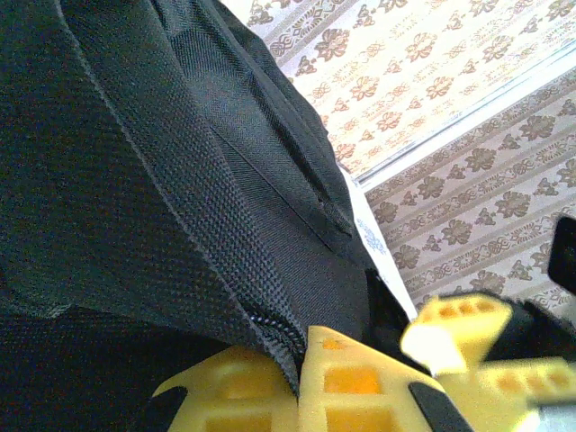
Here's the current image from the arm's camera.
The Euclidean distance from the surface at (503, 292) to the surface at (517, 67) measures 52.7cm.
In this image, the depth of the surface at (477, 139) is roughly 88.9cm.
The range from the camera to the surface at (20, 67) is 7.4cm.
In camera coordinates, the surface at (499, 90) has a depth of 86.5cm.
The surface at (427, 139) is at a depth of 94.3cm.
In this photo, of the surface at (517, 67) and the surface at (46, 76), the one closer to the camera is the surface at (46, 76).
